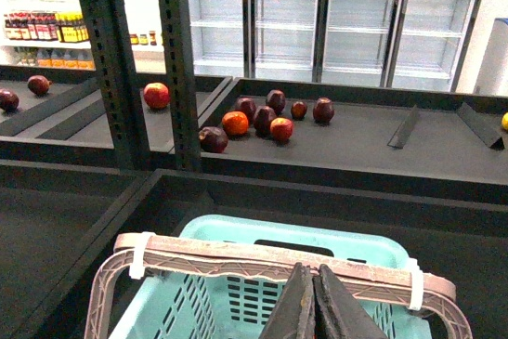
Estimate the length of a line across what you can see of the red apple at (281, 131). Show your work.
Physical size ≈ 8.7 cm
Edges: (281, 117), (281, 142)
Apparent size = 142 - 117 = 25 px
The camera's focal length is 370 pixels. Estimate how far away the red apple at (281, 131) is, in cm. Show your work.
Depth = focal length · physical size / apparent size = 370 · 8.7 / 25 = 128.8 cm
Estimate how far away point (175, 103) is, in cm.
79.1
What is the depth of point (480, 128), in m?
1.350
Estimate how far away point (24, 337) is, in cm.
48.8
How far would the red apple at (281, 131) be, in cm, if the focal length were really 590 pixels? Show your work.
Depth = focal length · physical size / apparent size = 590 · 8.7 / 25 = 205.3 cm
